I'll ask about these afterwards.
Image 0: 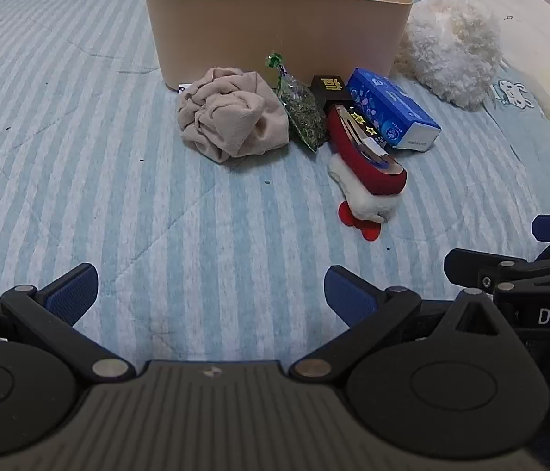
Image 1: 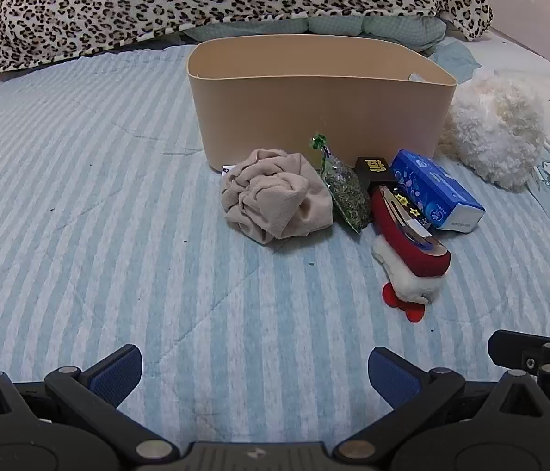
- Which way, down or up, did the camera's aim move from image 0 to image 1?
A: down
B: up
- B
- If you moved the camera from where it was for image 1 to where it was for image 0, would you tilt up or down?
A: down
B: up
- A
